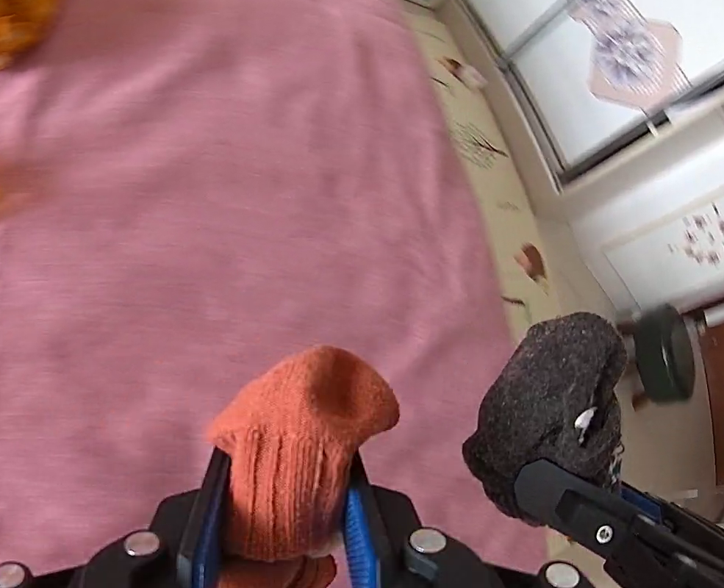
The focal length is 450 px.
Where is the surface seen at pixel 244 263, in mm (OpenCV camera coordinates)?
(-68, -18, 257)

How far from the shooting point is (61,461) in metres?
0.170

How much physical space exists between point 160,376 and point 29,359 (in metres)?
0.071

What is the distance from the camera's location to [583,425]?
0.129 metres

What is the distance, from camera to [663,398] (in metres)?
1.265

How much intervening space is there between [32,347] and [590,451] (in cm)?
24.7

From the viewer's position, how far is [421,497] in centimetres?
26.3

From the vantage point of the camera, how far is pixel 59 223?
0.208 m

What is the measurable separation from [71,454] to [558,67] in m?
1.625

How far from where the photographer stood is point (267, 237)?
270mm

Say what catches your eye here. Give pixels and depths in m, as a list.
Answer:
- pink bed (108, 332): 0.204 m
- rust-orange sock (299, 442): 0.091 m

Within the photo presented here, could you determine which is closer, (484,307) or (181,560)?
(181,560)

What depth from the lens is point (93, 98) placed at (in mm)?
242

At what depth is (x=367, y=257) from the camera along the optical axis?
304 millimetres

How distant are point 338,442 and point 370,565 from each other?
0.029 m

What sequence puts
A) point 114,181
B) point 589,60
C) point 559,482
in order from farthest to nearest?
point 589,60 → point 114,181 → point 559,482

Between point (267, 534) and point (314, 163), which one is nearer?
point (267, 534)

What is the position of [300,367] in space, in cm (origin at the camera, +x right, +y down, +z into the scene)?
(-1.4, 1.7, 10.2)
